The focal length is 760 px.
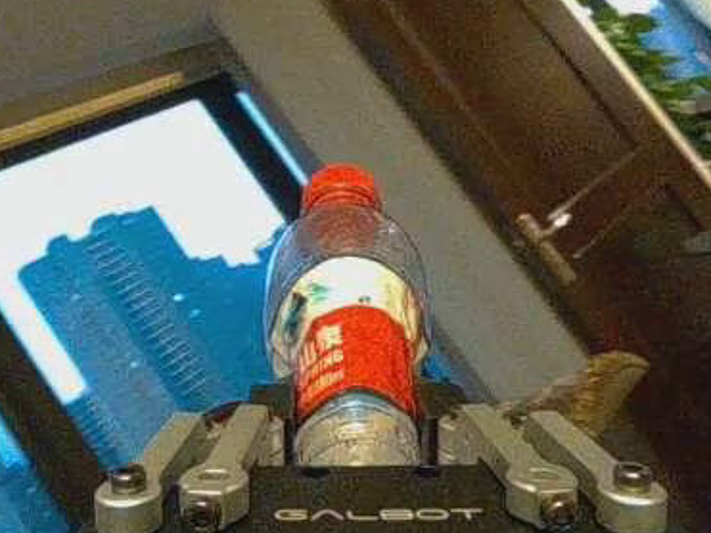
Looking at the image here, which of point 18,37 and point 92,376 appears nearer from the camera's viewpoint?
point 18,37

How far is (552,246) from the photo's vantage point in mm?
2139

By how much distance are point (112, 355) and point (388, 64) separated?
133.3 centimetres

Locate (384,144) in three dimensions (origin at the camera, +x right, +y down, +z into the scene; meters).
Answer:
(0.087, -0.377, 2.321)

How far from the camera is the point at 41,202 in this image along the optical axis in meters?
2.610

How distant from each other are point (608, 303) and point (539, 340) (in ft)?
0.745

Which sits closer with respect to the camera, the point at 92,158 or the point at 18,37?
the point at 18,37

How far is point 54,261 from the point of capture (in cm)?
255.3

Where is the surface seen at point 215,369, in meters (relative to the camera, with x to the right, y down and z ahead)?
(-0.508, 0.369, 2.737)

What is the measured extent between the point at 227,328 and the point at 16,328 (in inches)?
29.60

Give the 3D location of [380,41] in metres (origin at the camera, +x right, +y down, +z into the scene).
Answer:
(0.071, -0.648, 2.147)

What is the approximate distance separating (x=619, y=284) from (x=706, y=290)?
31.8 cm

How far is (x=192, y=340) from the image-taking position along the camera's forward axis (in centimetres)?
273.0

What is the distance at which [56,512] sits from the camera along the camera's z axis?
7.370ft

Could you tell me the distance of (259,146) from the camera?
3.166 metres

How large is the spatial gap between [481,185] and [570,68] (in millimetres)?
538

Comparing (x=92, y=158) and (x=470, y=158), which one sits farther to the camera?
(x=92, y=158)

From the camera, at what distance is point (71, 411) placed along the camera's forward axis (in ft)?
7.870

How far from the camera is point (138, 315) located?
8.709ft

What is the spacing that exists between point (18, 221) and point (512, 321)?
167.3cm

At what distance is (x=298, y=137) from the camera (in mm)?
2498
